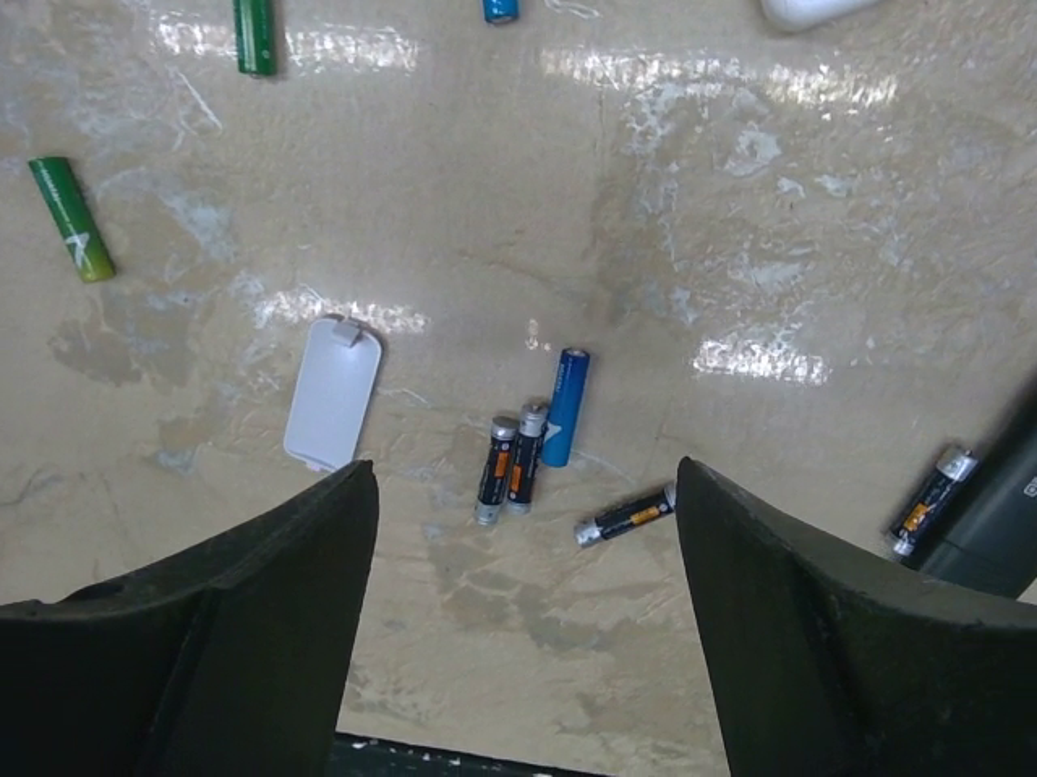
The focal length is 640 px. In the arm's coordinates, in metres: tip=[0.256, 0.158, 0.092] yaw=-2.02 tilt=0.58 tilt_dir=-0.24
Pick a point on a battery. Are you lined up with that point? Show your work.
Battery: at (574, 360)
Where the gripper would land: (558, 384)
Gap right in the image ≈ 0.006 m
Gap up in the image ≈ 0.009 m
Image right, in the arm's axes = (cos(yaw), sin(yaw)) = (cos(-2.02), sin(-2.02)) = (-0.434, -0.901)
Image up, in the arm's axes = (-sin(yaw), cos(yaw)) = (0.901, -0.434)
Move = gap right × image right + gap up × image up = 0.006 × (-0.434, -0.901) + 0.009 × (0.901, -0.434) = (0.006, -0.009) m
Target = tip + move = (0.256, 0.158) + (0.006, -0.009) = (0.262, 0.149) m
Distance to move = √(0.006² + (-0.009)²) = 0.011 m
Lined up (within 0.02 m)? 0.011 < 0.02, so yes
